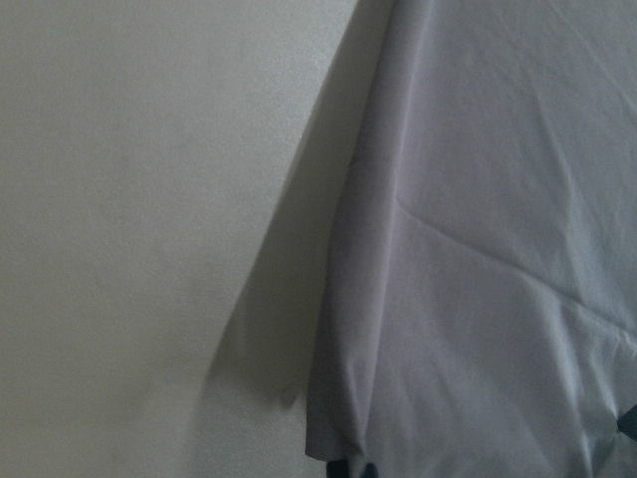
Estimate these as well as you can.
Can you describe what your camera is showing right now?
A greyish, wrinkled cloth lies over a plain pale surface, casting a shadow to its left, with small dark bits visible at the bottom and right edges.
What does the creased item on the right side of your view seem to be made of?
It seems to be made of thin, soft fabric.
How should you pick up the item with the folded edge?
Pinch its edge gently and lift slowly.
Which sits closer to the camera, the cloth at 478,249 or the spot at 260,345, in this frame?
the spot at 260,345
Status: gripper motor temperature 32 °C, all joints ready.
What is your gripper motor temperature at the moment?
32 °C
